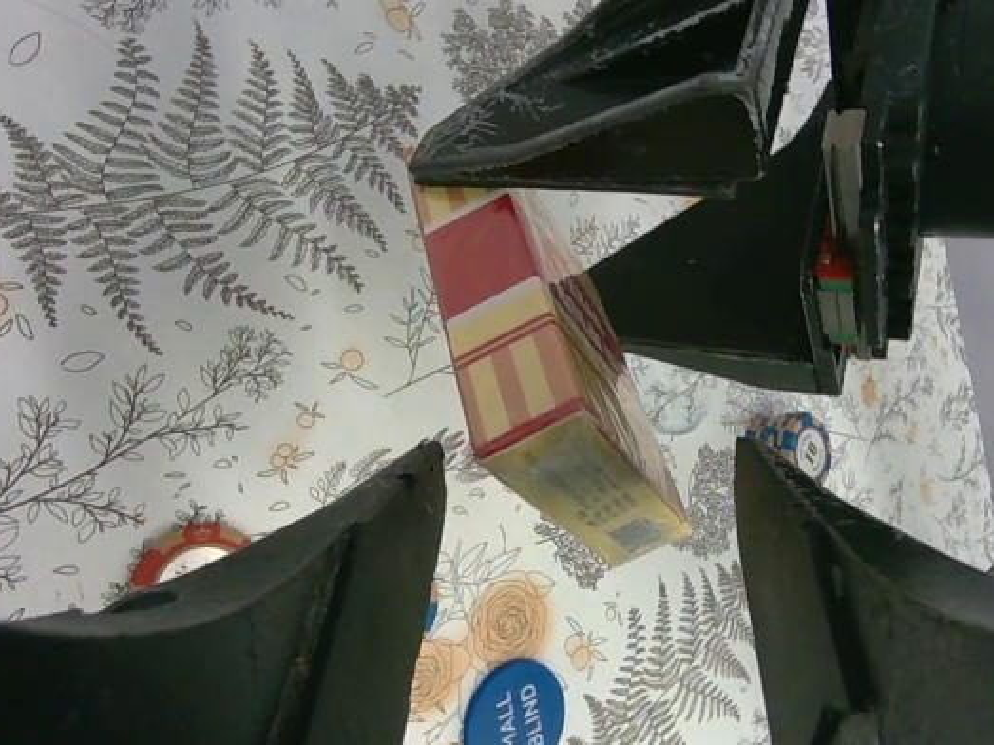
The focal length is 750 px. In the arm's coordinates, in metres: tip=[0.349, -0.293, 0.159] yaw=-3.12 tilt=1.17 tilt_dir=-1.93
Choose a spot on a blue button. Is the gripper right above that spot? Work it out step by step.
Blue button: pixel (516, 711)
Where the gripper would land: (586, 465)
Gap right in the image ≈ 0.089 m (measured parallel to the ground, though from here the point appears left of the landing spot)
Gap up in the image ≈ -0.094 m
Image right, in the arm's axes = (cos(yaw), sin(yaw)) = (cos(-3.12), sin(-3.12)) = (-1.000, -0.022)
Image up, in the arm's axes = (-sin(yaw), cos(yaw)) = (0.022, -1.000)
Move = gap right · image right + gap up · image up = 0.089 · (-1.000, -0.022) + (-0.094) · (0.022, -1.000) = (-0.091, 0.092) m
New position = tip + move = (0.349, -0.293) + (-0.091, 0.092) = (0.258, -0.201) m
Length of the move = √((-0.091)² + 0.092²) = 0.129 m
Lined up (within 0.02 m)? 0.129 ≥ 0.02, so no
